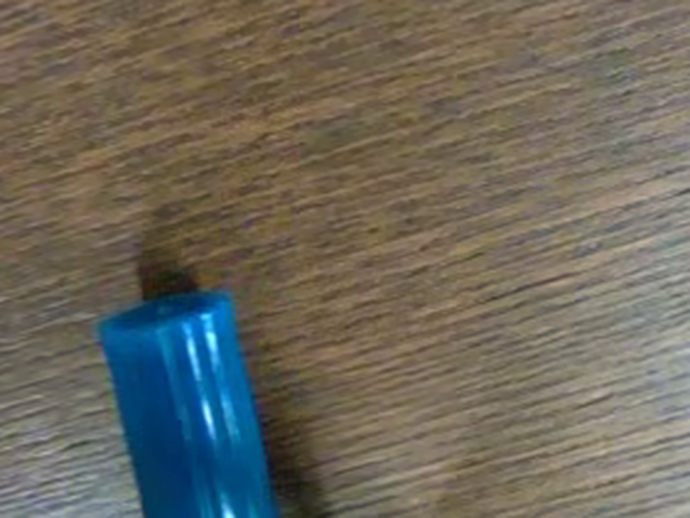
distance point 69,131 to point 165,84 (millimetres): 12
distance camera to point 529,92 (millimetres): 89
point 165,450 camera distance (millimetres): 79
distance from camera to point 266,340 (millimetres): 94
point 165,84 depth (from camera) (millimetres): 88
straight-line distance point 320,131 to point 266,340 (millimetres): 25
point 320,131 depth value (millimetres): 89
